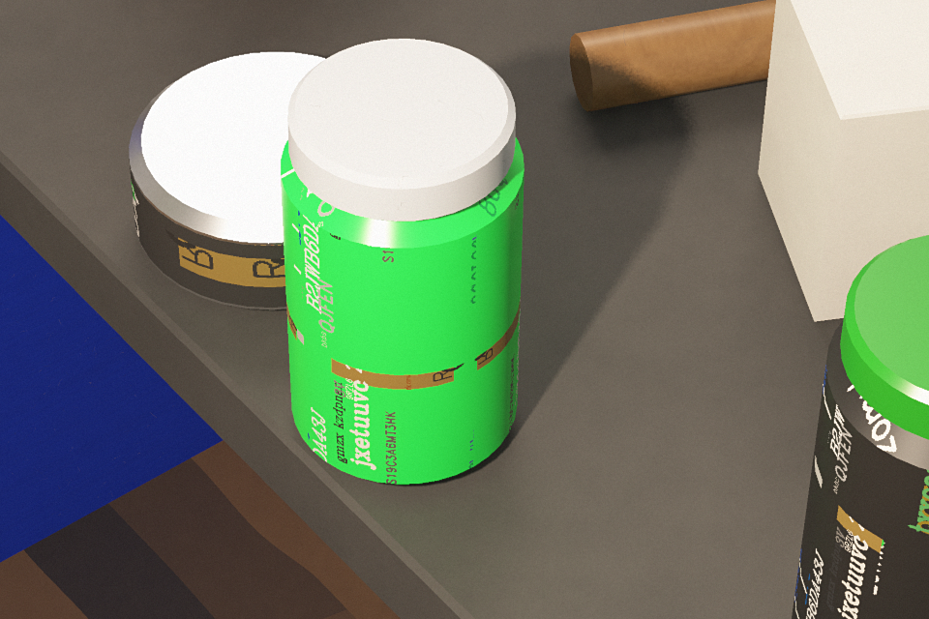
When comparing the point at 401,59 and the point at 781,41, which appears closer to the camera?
the point at 401,59

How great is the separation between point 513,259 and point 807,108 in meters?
0.12

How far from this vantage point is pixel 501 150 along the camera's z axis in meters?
0.74

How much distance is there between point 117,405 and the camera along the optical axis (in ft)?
5.52

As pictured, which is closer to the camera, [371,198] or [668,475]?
[371,198]

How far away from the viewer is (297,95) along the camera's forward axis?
2.470 ft

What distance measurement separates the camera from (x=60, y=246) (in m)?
0.90

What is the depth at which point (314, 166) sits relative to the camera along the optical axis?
2.422ft

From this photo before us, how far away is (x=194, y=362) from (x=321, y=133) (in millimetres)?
133

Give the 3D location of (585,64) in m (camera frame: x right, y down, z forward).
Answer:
(0.038, -0.077, 0.912)

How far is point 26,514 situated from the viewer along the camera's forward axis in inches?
66.38

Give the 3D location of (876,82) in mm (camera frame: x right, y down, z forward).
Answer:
(115, -63, 813)

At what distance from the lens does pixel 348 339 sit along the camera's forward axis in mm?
769

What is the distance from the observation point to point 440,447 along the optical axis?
796mm

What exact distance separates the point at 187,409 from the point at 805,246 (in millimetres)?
911

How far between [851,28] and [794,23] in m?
0.02

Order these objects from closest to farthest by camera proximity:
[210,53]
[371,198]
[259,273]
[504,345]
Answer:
[371,198], [504,345], [259,273], [210,53]

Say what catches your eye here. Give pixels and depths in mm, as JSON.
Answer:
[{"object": "jar", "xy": [403, 259], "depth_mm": 744}]
